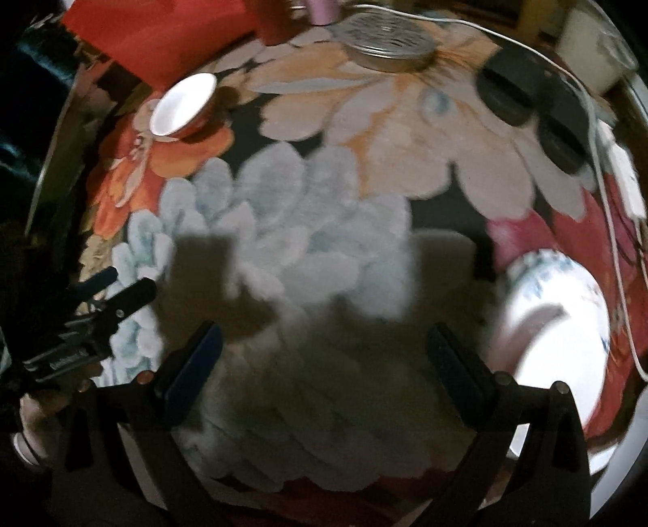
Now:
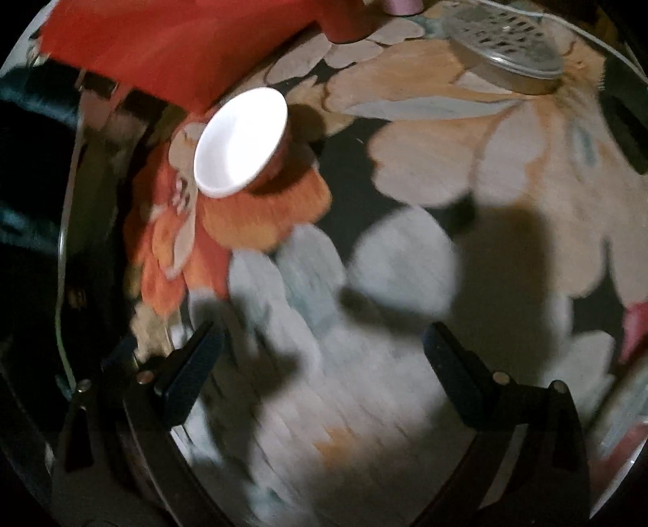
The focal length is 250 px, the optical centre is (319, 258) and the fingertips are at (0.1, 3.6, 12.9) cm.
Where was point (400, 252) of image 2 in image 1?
[267, 168]
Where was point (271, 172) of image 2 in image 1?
[197, 125]
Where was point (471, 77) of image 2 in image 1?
[350, 64]
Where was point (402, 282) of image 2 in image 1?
[266, 185]
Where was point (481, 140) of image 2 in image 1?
[339, 101]
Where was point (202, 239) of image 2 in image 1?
[148, 175]
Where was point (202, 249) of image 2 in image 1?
[146, 182]
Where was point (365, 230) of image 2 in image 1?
[249, 157]
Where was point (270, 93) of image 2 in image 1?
[207, 75]
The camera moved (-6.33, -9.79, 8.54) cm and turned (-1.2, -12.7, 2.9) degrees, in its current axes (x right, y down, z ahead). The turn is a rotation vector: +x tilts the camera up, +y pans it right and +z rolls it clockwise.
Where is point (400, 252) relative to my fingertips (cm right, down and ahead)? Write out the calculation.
In image 1: (267, 168)
Lens distortion: too large to triangulate
Estimated depth ≈ 17.5 cm
Right of the camera ≈ 5.9 cm
Down from the camera ≈ -0.4 cm
From the fingertips = (right, down, depth) − fingertips = (5.9, -0.4, 17.5) − (0.1, 3.6, 12.9) = (5.8, -4.0, 4.6) cm
Between the fingers? no
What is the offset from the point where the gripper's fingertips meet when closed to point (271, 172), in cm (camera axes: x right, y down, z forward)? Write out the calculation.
In image 1: (197, 125)
Lens distortion: too large to triangulate
Estimated depth ≈ 19.4 cm
Right of the camera ≈ -4.0 cm
Down from the camera ≈ -7.0 cm
From the fingertips = (right, down, depth) − fingertips = (-4.0, -7.0, 19.4) − (0.1, 3.6, 12.9) = (-4.1, -10.6, 6.5) cm
Between the fingers? no
